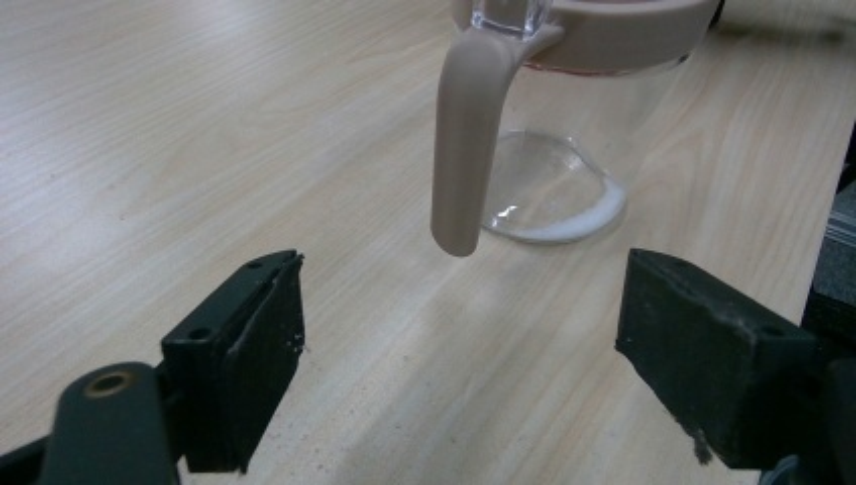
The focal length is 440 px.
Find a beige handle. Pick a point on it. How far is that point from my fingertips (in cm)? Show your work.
Where the fingertips would meet: at (465, 271), depth ≈ 11.4 cm
Beige handle: at (489, 55), depth ≈ 10.6 cm
Forward = object depth - fingertip depth = 10.6 - 11.4 = -0.8 cm
Right of the fingertips ≈ 0.5 cm
Down from the fingertips ≈ -5.3 cm
Total distance = sqrt(forward^2 + right^2 + down^2) = sqrt((-0.8)^2 + 0.5^2 + (-5.3)^2) = 5.4 cm
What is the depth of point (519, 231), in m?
0.180
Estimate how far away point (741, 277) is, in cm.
17.1
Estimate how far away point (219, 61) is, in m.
0.281
